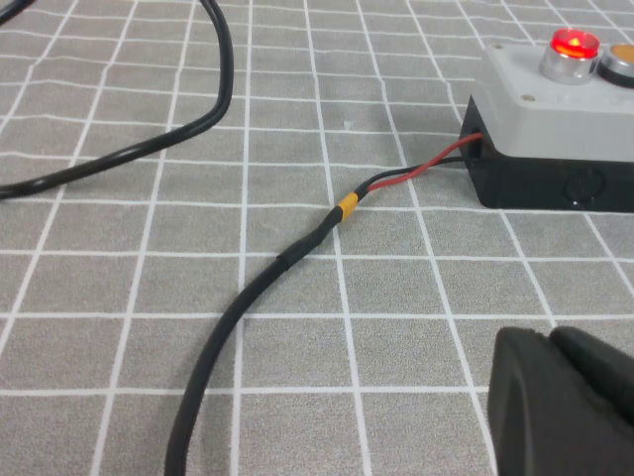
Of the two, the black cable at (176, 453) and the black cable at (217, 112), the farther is the black cable at (217, 112).
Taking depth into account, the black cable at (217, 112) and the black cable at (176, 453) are 175 millimetres apart.
